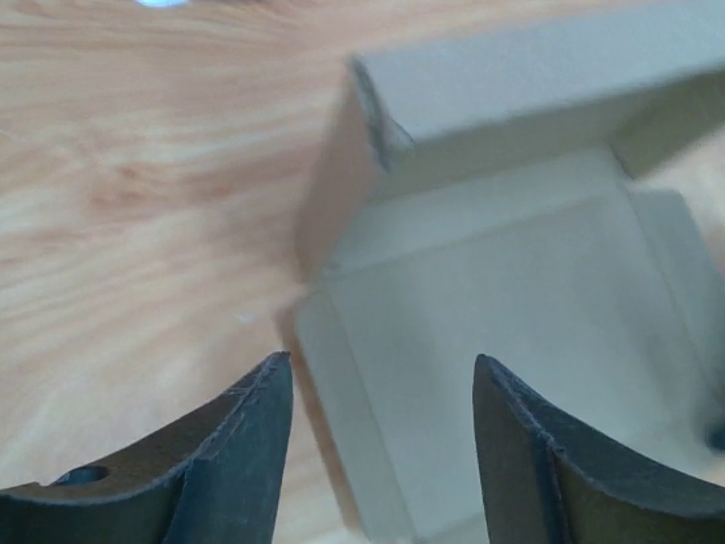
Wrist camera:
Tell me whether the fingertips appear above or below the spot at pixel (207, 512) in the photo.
Above.
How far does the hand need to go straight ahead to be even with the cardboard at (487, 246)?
Around 5.3 inches.
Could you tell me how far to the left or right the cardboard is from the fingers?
2.1 inches to the right.
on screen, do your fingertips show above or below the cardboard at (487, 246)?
Below.
